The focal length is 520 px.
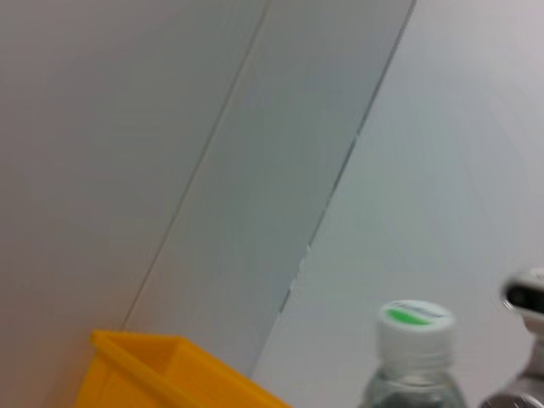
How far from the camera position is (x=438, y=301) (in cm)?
80.5

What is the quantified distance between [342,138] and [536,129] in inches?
11.66

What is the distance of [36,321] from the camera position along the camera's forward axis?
44.5 centimetres

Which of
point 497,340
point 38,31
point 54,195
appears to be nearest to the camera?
point 38,31

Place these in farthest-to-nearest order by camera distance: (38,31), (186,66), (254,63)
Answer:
(254,63) → (186,66) → (38,31)

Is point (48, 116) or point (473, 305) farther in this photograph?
point (473, 305)

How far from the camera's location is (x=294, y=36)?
64.5 centimetres

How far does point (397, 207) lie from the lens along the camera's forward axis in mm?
861

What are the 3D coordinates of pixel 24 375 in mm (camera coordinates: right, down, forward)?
(-210, 147, 454)

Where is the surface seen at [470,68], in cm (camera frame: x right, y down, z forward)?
(33.7, -22.8, 86.2)

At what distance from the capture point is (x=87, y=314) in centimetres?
49.6

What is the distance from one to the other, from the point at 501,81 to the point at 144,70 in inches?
24.54

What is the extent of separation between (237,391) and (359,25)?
56.2cm

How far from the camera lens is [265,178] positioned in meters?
0.702

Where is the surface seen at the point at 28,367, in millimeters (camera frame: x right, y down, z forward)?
(-206, 140, 454)

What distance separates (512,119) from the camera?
81.9 cm

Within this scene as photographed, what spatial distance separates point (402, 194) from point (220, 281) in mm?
355

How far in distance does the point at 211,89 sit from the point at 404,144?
0.446 metres

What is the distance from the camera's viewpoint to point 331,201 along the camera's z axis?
2.980 ft

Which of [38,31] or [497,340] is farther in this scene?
[497,340]

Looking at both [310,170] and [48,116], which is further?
[310,170]

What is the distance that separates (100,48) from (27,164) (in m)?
0.106

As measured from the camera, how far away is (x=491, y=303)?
2.547 feet
